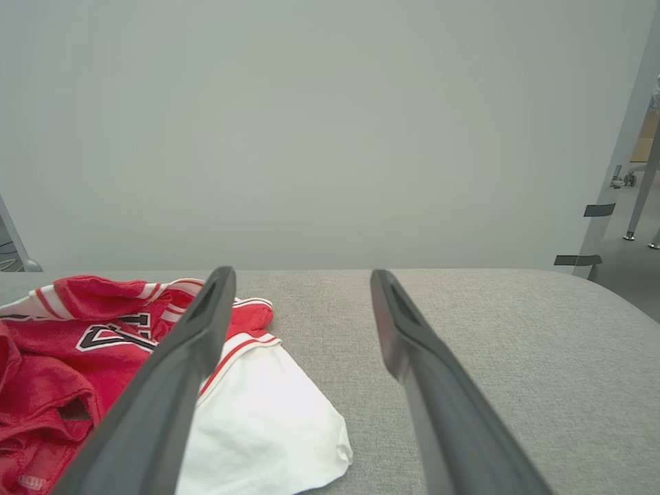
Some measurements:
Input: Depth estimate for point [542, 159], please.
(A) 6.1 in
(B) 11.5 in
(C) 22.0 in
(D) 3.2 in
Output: (C) 22.0 in
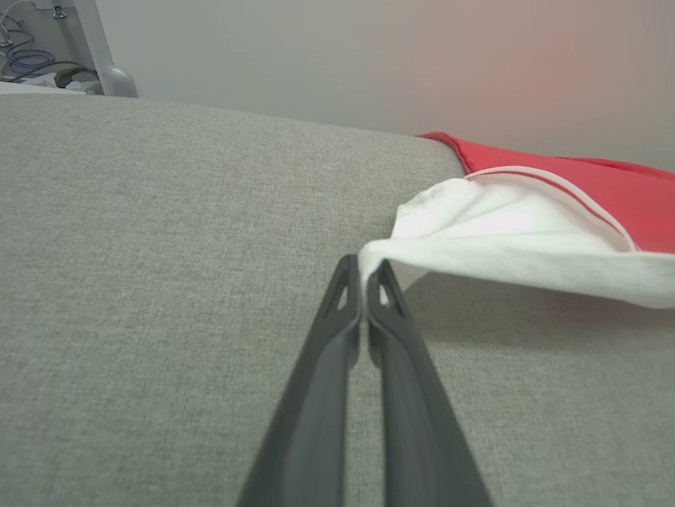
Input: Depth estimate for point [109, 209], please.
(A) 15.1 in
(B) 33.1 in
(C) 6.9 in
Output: (C) 6.9 in
